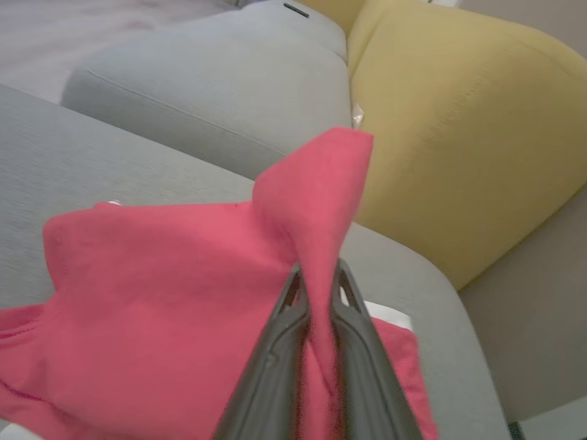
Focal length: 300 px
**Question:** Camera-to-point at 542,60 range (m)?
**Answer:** 0.39 m

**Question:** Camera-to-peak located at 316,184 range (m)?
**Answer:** 0.11 m

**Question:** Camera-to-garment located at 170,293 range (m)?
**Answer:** 0.14 m

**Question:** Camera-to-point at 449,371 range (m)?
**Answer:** 0.29 m

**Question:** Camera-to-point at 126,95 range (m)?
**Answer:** 0.54 m

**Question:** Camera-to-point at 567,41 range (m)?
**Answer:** 0.64 m

